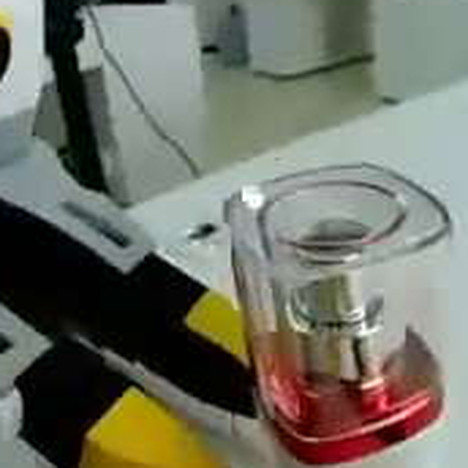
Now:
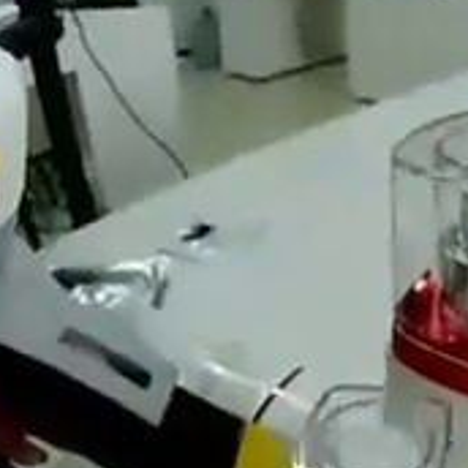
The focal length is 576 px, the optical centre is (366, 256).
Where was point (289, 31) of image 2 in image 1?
[316, 30]
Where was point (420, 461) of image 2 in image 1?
moved
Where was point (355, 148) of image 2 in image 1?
[362, 151]
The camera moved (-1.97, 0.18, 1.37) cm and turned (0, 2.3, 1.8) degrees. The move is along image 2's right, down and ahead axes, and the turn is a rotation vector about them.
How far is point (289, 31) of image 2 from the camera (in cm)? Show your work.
Same point in image 1: (316, 30)
Lens distortion: too large to triangulate
Depth ≈ 342.8 cm
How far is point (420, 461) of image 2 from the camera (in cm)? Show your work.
Same point in image 1: it moved, so can't triangulate
Depth ≈ 10.3 cm
